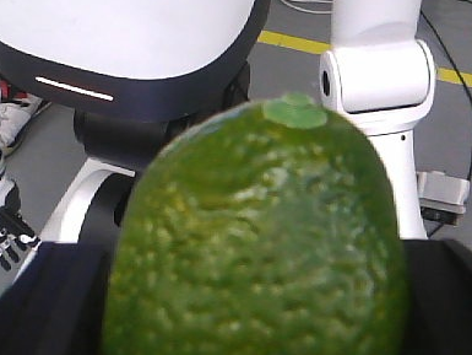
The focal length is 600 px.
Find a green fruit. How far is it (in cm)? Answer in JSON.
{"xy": [256, 302], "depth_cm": 8.6}
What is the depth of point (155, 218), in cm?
10.0
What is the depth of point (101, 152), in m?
0.726
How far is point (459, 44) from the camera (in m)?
1.971
